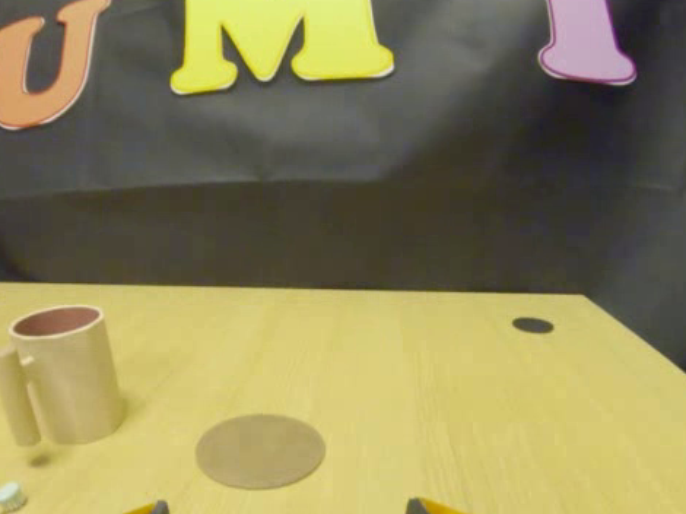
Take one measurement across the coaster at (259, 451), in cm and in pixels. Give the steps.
Real size: about 9.8 cm
Edge pixels: (194, 451), (326, 451)
Size in the image = 326 - 194 = 132 px
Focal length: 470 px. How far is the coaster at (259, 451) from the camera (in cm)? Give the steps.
Depth = focal length * real size / size in the image = 470 * 9.8 / 132 = 34.9 cm
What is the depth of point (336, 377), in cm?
44.4
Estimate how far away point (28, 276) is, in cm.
81.3
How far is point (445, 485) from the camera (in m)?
0.280
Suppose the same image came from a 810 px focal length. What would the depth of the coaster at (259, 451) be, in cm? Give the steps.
Depth = focal length * real size / size in the image = 810 * 9.8 / 132 = 60.1 cm
